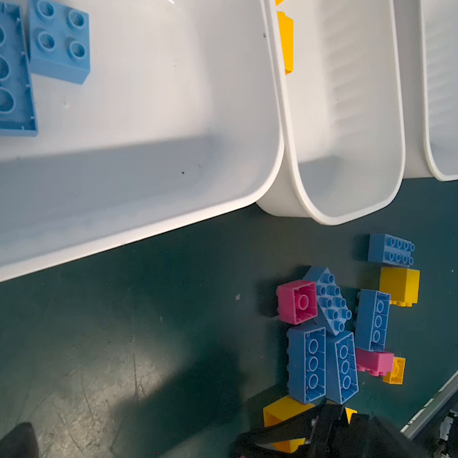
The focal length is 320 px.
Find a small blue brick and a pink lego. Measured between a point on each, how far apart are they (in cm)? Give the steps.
Small blue brick: pixel (58, 25), depth ≈ 18.0 cm
Pink lego: pixel (297, 297), depth ≈ 29.9 cm
Difference in the image plane ≈ 23.1 cm
Depth difference = 29.9 - 18.0 = 11.9 cm
Straight-line distance = sqrt(difference in the image plane^2 + depth difference^2) = sqrt(23.1^2 + 11.9^2) = 26.0 cm
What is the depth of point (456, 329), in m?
0.54
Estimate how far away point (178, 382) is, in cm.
25.5
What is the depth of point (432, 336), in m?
0.50
